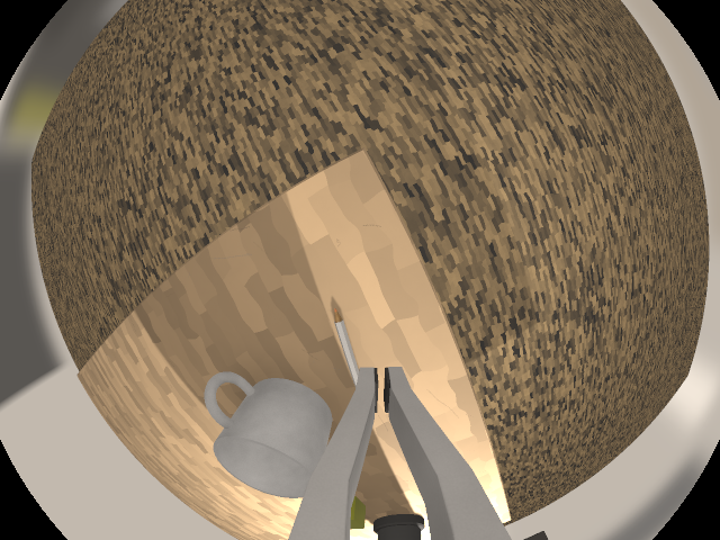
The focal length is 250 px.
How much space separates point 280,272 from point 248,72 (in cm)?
145.3

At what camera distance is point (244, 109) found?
3.328 feet

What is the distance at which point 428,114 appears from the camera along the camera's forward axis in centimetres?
97.7

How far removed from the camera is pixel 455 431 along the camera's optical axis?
0.21 m

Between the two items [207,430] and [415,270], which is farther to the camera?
[207,430]

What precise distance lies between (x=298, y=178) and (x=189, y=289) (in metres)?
0.99

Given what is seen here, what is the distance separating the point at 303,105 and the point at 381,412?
4.147ft

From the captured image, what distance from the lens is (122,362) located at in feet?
0.78

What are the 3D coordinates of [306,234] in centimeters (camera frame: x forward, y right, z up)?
(18.4, -4.1, 2.7)

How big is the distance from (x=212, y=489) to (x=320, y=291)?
517mm

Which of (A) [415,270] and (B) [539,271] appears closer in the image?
(A) [415,270]

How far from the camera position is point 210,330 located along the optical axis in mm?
207

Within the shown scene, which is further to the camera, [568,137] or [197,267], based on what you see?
[568,137]

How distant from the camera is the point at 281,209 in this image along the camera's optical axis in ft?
0.59

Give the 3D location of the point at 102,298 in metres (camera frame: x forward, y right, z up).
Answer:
(1.340, -2.292, -0.256)

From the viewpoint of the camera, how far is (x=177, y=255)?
119.6 cm

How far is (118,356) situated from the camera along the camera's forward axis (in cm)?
23.7
